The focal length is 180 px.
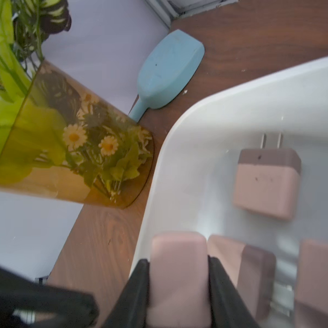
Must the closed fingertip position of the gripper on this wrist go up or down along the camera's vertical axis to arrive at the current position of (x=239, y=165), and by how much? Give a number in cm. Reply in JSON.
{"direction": "up", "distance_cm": 5.0}

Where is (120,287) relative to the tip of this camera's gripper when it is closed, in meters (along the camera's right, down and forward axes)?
(-0.064, 0.106, 0.159)

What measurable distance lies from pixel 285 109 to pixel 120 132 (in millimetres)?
196

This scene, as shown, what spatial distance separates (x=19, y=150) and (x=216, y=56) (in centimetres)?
27.3

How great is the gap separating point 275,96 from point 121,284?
27.0 centimetres

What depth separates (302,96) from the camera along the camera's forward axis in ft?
0.381

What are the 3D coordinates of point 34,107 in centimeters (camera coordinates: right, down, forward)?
(-13.0, -5.3, 19.0)

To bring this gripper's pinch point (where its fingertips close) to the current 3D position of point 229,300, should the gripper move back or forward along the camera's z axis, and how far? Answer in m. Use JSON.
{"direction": "back", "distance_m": 0.031}

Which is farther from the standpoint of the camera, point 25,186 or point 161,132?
point 161,132

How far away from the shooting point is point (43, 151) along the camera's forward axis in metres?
0.203

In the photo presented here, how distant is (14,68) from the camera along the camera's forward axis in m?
0.185

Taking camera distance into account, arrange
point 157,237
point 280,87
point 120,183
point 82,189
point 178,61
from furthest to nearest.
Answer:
point 178,61 → point 120,183 → point 82,189 → point 280,87 → point 157,237

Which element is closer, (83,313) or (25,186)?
(83,313)

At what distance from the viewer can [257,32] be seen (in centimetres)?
22.9

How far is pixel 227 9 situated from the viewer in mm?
293

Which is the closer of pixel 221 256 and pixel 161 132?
pixel 221 256

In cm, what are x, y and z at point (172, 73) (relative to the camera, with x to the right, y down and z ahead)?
(1.5, -13.5, 29.7)

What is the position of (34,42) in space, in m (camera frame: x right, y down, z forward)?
(-0.146, -0.128, 0.213)

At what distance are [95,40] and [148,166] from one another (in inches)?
10.66

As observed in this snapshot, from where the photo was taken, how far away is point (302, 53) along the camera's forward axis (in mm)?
177

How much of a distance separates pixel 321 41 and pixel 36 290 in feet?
0.920

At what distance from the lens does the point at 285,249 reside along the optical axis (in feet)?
0.437

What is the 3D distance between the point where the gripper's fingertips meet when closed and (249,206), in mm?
78

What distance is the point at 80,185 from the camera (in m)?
0.243

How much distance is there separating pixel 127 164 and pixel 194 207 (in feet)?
0.421

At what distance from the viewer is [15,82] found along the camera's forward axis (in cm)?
18.6

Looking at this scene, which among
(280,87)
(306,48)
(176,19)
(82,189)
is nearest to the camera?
(280,87)
